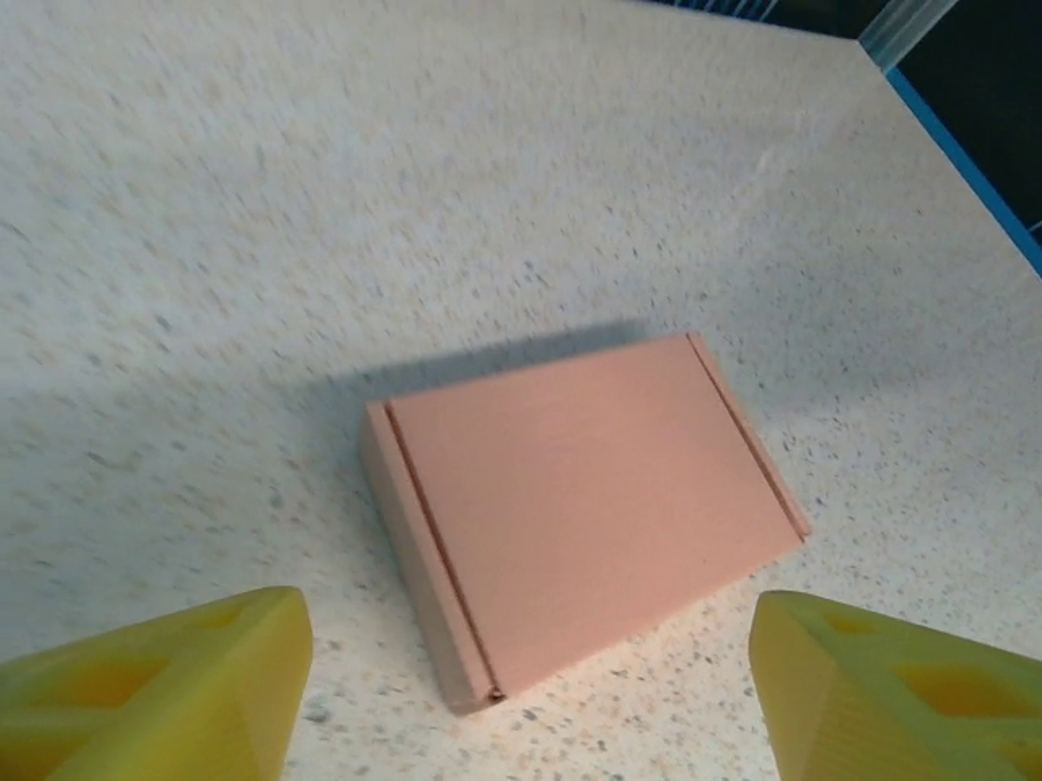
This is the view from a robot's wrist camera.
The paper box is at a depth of 221 mm.
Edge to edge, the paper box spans 100 mm.
